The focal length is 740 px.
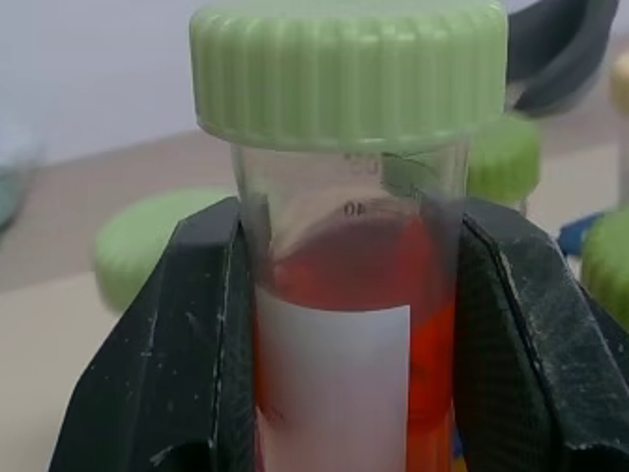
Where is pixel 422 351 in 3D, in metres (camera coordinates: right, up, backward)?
(0.011, -0.012, -0.082)

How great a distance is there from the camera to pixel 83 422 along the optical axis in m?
0.062

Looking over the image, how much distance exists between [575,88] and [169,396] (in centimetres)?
52.3

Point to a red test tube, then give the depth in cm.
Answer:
(345,330), 7.8 cm

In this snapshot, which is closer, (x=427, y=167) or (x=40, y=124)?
(x=427, y=167)

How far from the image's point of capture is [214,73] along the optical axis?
71 millimetres

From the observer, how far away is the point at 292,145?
2.74 inches

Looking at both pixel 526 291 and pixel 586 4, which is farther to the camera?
pixel 586 4

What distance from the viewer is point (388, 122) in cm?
6.7

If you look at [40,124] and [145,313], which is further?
[40,124]

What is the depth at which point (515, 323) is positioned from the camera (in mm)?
70

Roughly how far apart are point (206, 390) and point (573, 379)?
3.0 centimetres

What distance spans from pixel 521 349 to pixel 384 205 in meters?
0.018

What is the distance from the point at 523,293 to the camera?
7.2 centimetres

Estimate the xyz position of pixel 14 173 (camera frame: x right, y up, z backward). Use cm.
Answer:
(-21.6, 4.5, -52.4)

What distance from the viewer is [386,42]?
0.064 metres

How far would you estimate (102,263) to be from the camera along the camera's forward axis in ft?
0.488

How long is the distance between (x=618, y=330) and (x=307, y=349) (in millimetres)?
30
